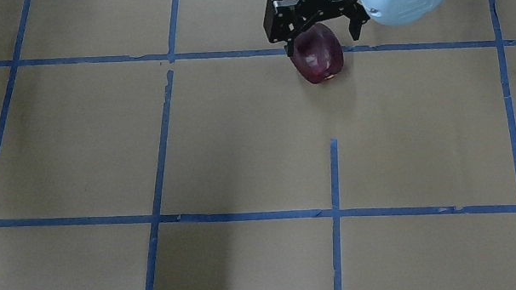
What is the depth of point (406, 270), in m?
0.749
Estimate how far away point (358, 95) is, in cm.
85.3
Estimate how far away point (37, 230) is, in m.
0.799
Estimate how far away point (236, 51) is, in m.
0.892
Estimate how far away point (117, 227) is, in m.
0.796
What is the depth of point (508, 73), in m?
0.854
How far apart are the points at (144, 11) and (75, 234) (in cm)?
34.3
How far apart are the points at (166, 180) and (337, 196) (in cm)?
23.6
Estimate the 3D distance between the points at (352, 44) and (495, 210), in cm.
30.3
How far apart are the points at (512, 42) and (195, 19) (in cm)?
47.7
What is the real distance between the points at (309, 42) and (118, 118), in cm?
30.2
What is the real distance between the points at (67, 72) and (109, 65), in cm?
6.4
